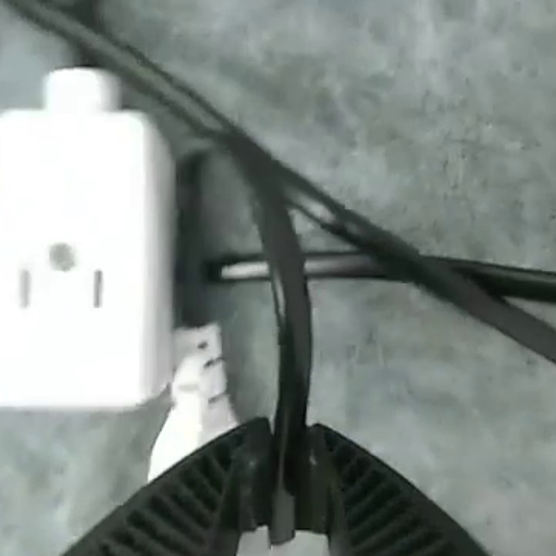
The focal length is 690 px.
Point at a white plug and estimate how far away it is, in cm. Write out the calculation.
Position in the image: (71, 331)
Opposite edges: (73, 68), (73, 407)
Span in pixels = 407 - 68 = 339 px
Physical span: about 5.8 cm
Depth = focal length * physical span / span in pixels = 690 * 5.8 / 339 = 11.8 cm
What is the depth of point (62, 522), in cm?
15.4
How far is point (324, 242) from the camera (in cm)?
14.0
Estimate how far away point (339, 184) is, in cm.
13.8
